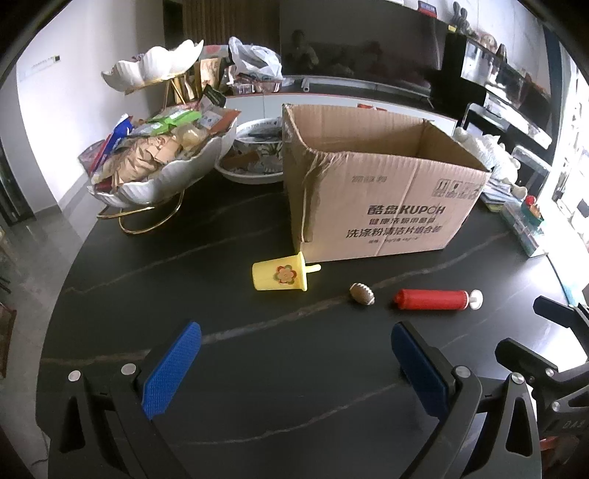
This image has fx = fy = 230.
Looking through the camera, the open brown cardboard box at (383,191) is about 195 mm away.
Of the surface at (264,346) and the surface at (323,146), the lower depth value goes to the surface at (264,346).
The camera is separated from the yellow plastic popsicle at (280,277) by 236 mm.
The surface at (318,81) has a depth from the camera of 1207 mm.
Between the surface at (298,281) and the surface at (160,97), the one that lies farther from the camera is the surface at (160,97).
